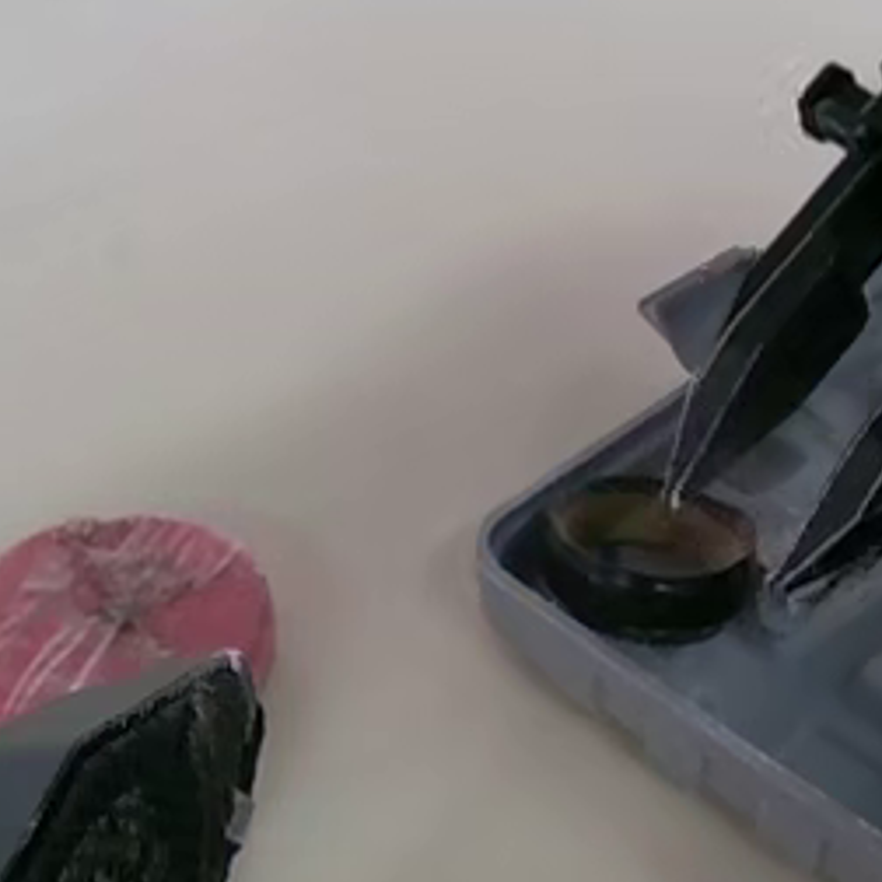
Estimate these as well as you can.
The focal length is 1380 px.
(1) For someone being photographed and looking back at this camera, is the tape roll on their right or left?
Solution: left
(2) Which side of the image centre has room free of the tape roll, right or left?
Solution: left
